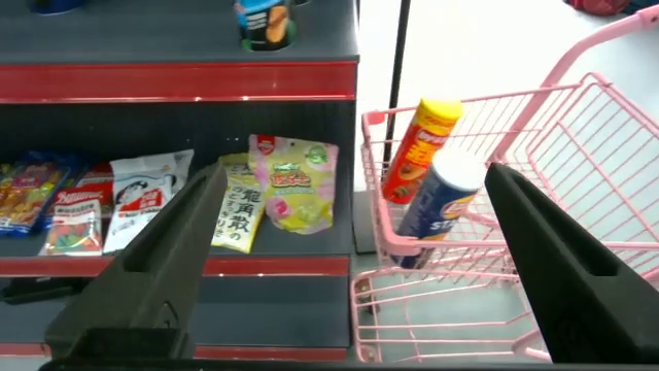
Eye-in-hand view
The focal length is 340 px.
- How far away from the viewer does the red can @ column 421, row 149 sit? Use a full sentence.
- The depth of the red can @ column 421, row 149 is 54.3 centimetres.
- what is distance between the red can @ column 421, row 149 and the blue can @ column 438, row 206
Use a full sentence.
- The straight-line distance between the red can @ column 421, row 149 and the blue can @ column 438, row 206 is 14.0 centimetres.
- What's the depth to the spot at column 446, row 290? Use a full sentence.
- In camera coordinates, the spot at column 446, row 290 has a depth of 111.4 centimetres.
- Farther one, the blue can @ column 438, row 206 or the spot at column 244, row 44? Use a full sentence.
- Of the blue can @ column 438, row 206 and the spot at column 244, row 44, the more remote from the camera is the blue can @ column 438, row 206.
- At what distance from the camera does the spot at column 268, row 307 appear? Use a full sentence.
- Seen from the camera, the spot at column 268, row 307 lies at a depth of 102.3 centimetres.
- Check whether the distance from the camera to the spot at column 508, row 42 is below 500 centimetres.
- Yep
